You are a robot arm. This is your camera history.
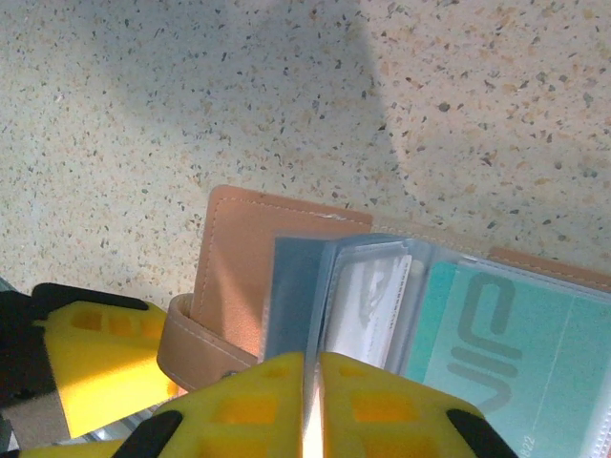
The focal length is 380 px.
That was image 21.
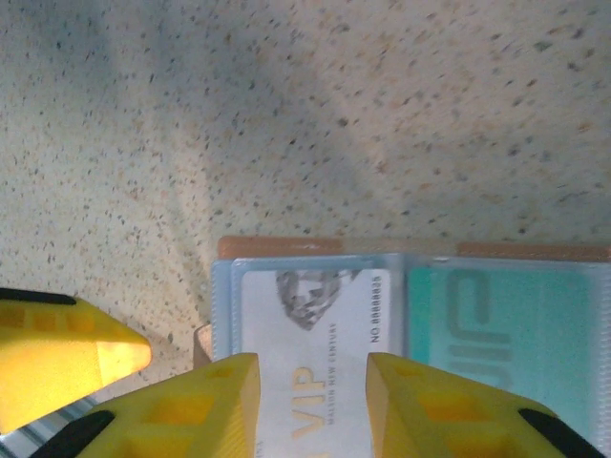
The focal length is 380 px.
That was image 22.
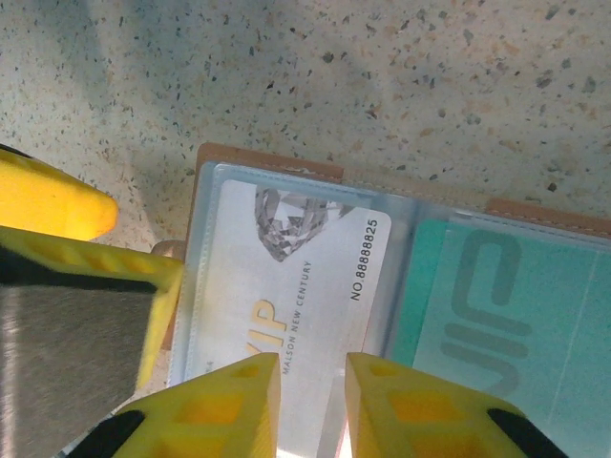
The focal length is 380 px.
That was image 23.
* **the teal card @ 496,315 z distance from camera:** 97 mm
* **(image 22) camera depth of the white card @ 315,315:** 132 mm
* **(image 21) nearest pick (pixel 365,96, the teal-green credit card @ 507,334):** the teal-green credit card @ 507,334
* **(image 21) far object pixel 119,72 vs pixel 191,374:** pixel 119,72
